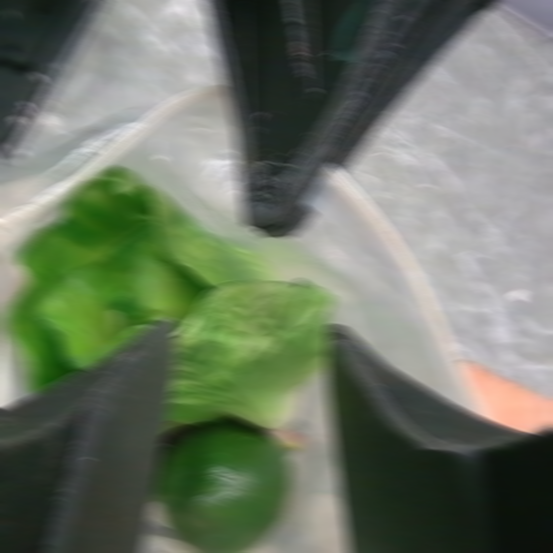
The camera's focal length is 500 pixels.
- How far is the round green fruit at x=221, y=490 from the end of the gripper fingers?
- 0.109 metres
